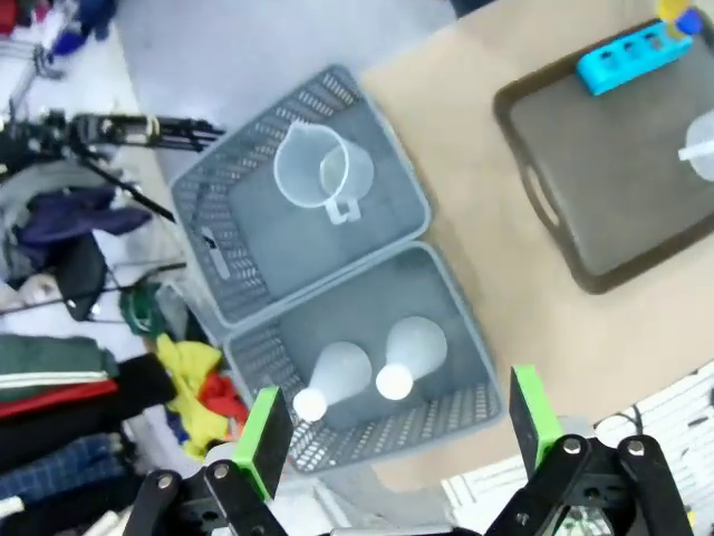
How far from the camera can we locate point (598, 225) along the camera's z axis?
18.02 inches

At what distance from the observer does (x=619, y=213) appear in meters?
0.45

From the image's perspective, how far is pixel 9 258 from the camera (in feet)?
4.12

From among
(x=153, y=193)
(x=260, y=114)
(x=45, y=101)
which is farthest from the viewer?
(x=45, y=101)

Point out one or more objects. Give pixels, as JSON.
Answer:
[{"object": "grey basket", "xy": [469, 335]}]

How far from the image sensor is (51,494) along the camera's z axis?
0.80 m

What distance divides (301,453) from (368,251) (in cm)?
30.6

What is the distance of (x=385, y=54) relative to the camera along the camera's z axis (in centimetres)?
138.6

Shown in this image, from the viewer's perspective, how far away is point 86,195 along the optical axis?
1.43 m

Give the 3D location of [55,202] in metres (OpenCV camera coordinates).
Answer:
(-1.232, -0.291, 1.301)

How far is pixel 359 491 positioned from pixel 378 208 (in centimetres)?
147.6

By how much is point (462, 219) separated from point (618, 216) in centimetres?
21.3

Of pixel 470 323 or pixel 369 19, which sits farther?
pixel 369 19

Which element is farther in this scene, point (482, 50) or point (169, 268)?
point (169, 268)

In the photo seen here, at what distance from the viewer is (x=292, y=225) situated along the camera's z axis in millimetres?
592

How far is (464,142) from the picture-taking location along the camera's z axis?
1.654 ft

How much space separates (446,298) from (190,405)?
4.548 ft

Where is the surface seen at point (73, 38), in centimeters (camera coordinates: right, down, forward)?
(-183.8, -151.8, 180.8)
